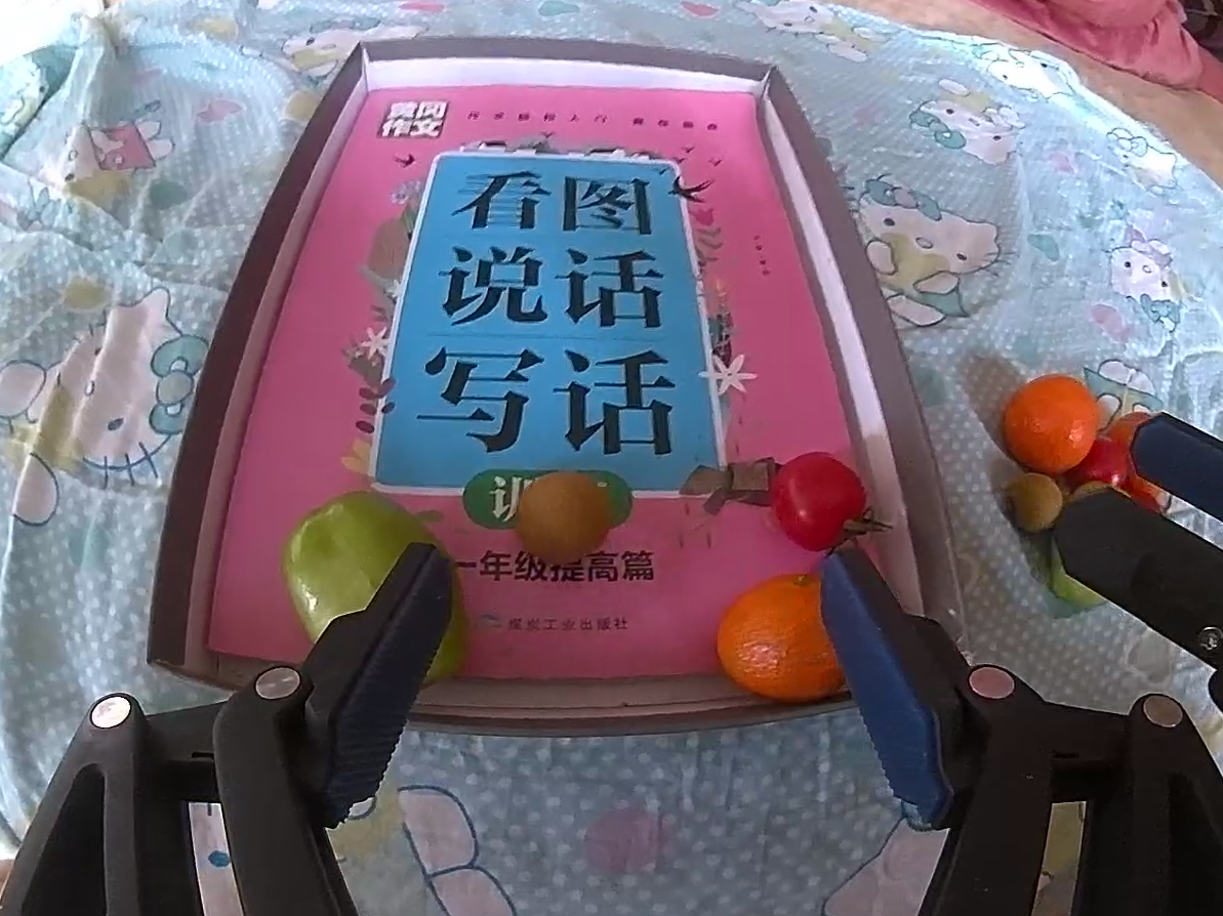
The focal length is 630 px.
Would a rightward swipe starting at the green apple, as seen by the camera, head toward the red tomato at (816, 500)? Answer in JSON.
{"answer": "yes"}
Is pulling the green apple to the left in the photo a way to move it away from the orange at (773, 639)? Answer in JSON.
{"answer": "yes"}
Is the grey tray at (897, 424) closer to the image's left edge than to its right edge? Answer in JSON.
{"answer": "no"}
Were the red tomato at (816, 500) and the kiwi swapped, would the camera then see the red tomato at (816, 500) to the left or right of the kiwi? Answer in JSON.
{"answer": "left"}
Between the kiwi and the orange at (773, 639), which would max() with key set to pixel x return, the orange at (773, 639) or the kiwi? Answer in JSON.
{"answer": "the orange"}
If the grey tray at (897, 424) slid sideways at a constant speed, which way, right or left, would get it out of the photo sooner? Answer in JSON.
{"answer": "right"}
